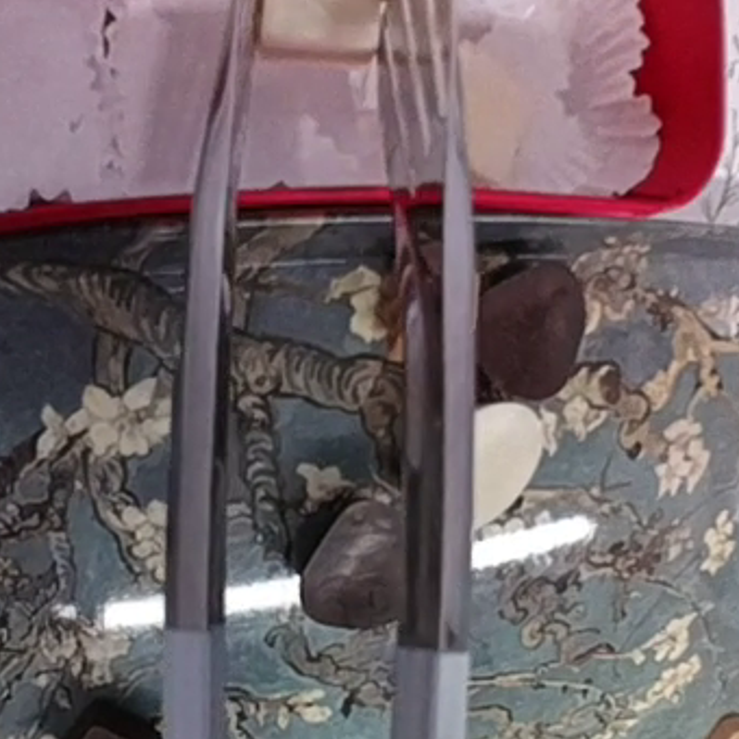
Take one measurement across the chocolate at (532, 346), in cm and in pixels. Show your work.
True size ≈ 3.2 cm
Endpoints: (532, 266), (532, 398)
Size in pixels = 398 − 266 = 132 px
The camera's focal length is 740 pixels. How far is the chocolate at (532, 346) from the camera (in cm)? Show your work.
Distance = focal length × true size ÷ size in pixels = 740 × 3.2 ÷ 132 = 17.9 cm
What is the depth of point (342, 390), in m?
0.179
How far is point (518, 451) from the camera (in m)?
0.179
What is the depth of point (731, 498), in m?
0.229
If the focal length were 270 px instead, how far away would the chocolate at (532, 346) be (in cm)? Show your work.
Distance = focal length × true size ÷ size in pixels = 270 × 3.2 ÷ 132 = 6.5 cm
